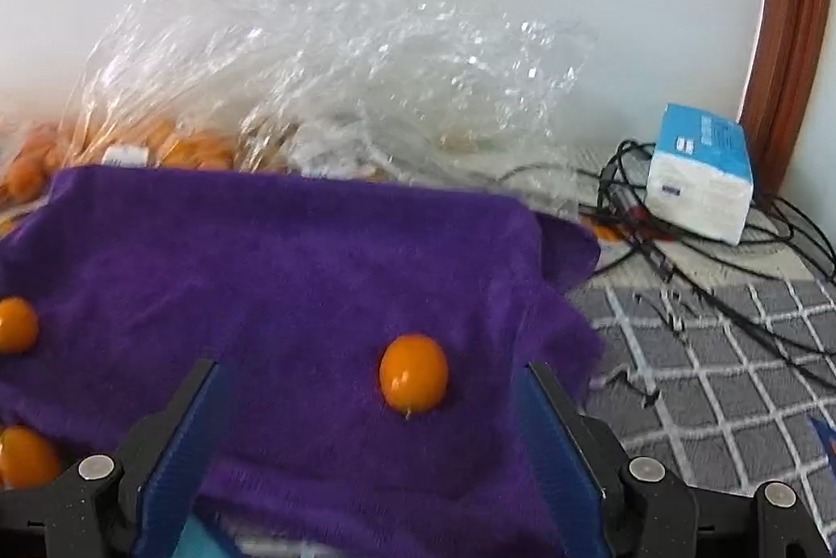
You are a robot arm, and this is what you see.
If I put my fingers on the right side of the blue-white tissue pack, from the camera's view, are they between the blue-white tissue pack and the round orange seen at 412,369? No.
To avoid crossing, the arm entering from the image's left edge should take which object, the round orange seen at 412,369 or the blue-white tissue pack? The round orange.
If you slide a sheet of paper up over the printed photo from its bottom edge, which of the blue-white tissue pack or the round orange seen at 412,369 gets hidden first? The round orange.
